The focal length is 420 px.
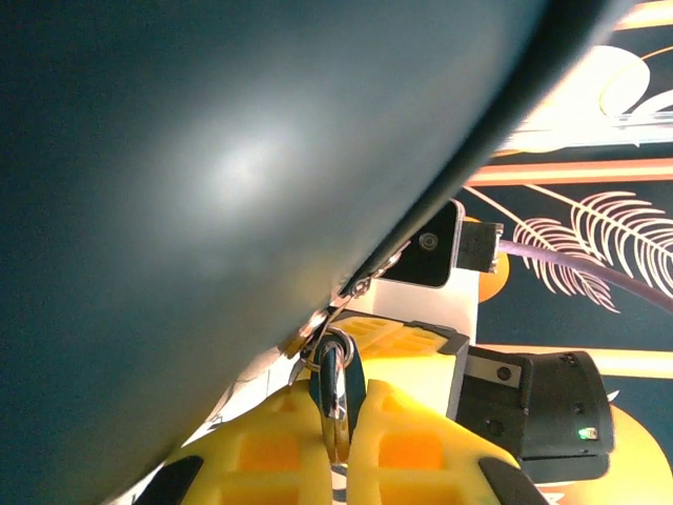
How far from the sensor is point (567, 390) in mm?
223

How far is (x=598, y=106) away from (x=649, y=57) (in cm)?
12.1

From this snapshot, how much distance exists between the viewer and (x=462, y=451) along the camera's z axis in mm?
64

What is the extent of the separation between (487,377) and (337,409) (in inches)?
4.78

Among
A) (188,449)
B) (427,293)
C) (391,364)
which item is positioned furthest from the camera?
(427,293)

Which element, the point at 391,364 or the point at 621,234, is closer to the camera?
the point at 391,364

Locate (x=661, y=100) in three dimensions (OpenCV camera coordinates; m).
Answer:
(0.571, -0.269, 0.718)

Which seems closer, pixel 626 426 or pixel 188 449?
pixel 188 449

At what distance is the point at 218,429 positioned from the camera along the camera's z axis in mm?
71

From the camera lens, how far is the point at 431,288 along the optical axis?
0.626 feet

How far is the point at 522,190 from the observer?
80.1 cm

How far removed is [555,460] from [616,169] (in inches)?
29.00

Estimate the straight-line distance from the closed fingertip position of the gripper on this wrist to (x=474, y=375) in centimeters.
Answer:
10.5

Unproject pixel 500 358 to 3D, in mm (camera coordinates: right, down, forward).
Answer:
(72, 45, 180)

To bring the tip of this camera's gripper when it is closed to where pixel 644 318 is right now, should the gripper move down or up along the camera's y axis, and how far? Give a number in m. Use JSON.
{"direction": "down", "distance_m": 0.073}

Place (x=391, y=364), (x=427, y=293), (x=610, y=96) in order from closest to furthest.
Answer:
(x=391, y=364), (x=427, y=293), (x=610, y=96)

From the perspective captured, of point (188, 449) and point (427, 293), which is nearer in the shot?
point (188, 449)

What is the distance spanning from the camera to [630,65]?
2.135 ft

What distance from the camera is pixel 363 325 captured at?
0.480ft

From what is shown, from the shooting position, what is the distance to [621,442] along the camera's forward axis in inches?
25.63

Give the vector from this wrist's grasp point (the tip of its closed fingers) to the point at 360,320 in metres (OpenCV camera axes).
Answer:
(0.008, -0.010, 0.062)

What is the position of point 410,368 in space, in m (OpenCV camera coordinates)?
(0.022, 0.032, 0.118)

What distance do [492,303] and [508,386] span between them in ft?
2.026

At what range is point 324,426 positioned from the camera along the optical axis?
72 millimetres

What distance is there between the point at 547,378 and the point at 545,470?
0.051 m

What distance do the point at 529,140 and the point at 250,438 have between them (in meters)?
0.881

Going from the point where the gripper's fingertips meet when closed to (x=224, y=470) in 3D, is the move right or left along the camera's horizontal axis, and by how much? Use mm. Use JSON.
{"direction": "left", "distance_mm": 17}
